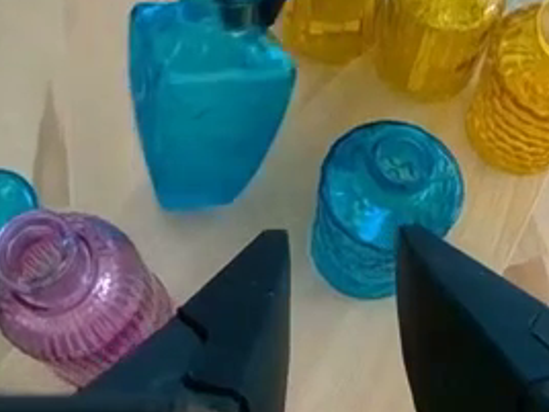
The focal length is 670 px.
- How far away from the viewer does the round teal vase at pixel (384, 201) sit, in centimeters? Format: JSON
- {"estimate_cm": 27.9}
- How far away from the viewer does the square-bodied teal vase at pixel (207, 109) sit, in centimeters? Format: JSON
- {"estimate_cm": 30.2}
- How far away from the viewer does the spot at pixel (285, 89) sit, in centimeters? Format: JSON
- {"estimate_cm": 30.8}
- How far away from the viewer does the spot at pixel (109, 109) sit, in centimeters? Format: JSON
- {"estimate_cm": 56.6}
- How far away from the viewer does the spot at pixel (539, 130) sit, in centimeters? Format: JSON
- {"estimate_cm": 33.1}
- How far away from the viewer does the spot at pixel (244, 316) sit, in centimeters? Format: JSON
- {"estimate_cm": 7.4}
